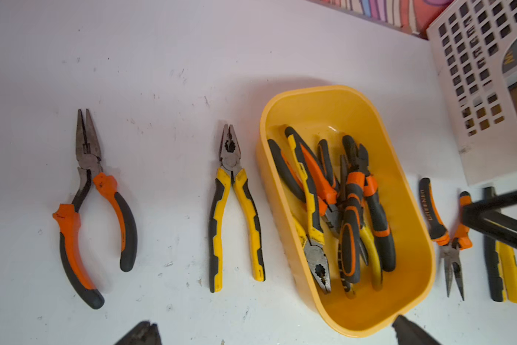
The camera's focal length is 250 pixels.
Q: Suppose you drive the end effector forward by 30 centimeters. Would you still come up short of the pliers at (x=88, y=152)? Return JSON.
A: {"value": false}
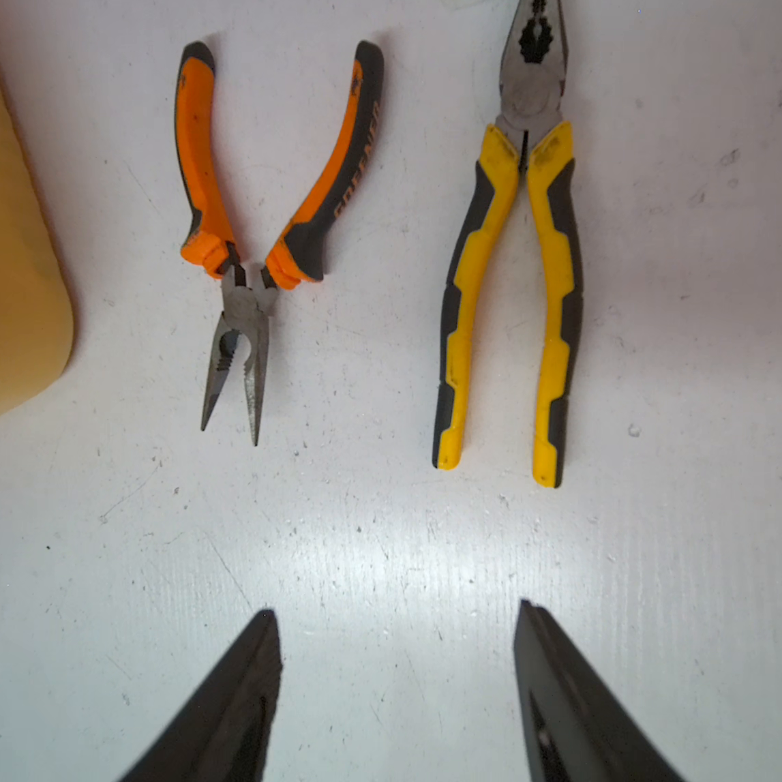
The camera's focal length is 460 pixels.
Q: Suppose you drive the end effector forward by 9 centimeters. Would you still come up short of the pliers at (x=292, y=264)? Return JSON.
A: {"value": true}
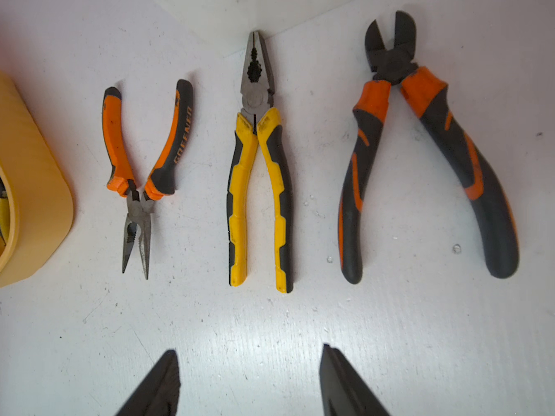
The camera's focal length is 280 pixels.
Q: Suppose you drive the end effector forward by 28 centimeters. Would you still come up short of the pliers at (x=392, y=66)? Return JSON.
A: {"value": false}
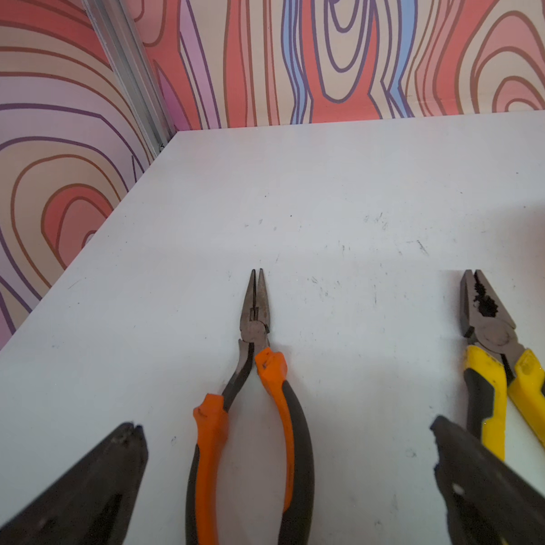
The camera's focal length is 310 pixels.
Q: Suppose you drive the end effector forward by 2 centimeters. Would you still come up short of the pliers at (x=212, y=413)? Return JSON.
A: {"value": true}
